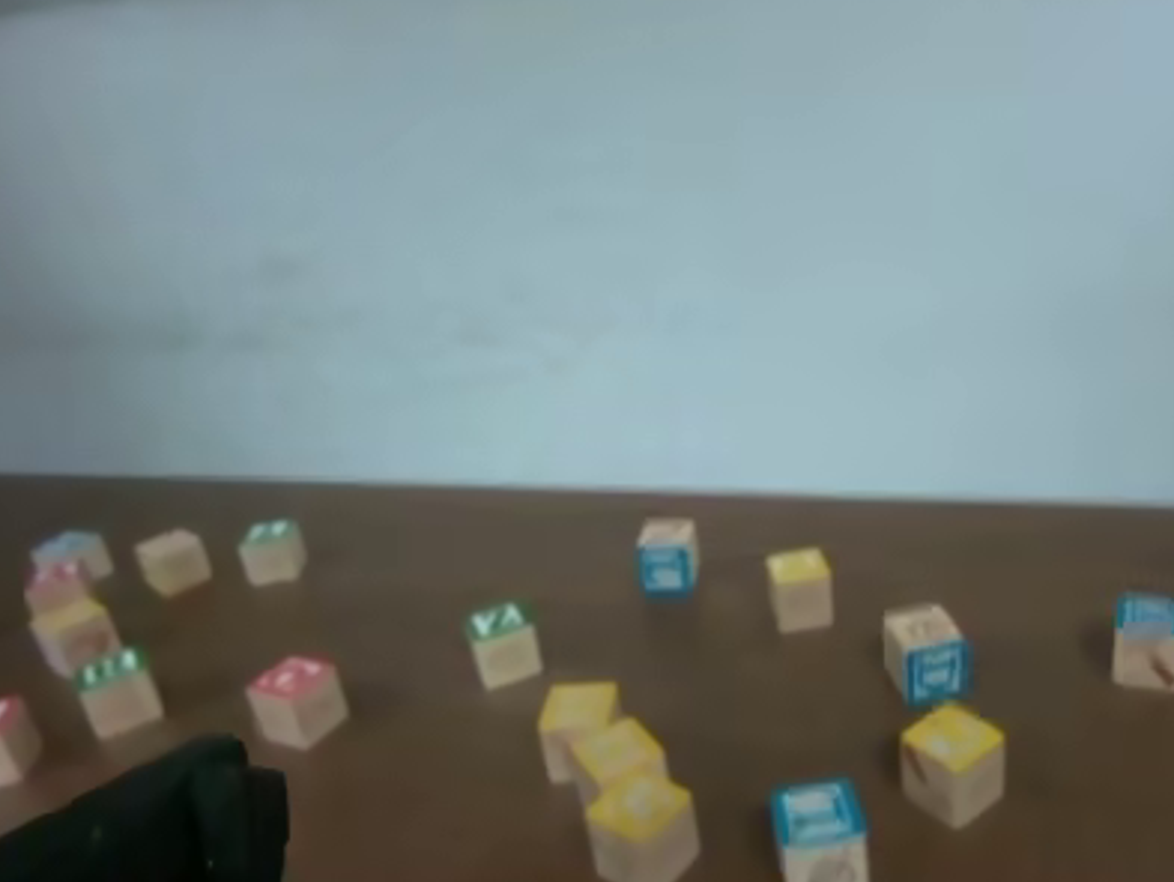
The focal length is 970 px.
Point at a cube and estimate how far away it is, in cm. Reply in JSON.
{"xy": [817, 805], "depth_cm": 36.0}
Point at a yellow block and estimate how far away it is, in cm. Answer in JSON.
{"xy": [643, 799], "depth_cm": 37.2}
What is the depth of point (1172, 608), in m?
0.453
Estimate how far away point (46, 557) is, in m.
0.631
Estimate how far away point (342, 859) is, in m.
0.400
